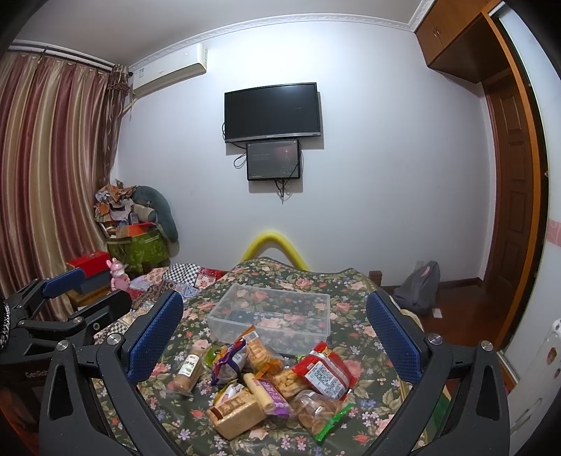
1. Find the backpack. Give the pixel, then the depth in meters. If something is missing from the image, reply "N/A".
column 421, row 284, 1.25 m
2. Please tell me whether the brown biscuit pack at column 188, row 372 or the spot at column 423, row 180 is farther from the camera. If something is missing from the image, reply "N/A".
The spot at column 423, row 180, I'd say.
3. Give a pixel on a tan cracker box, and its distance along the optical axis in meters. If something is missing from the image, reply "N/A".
column 237, row 412, 0.21 m
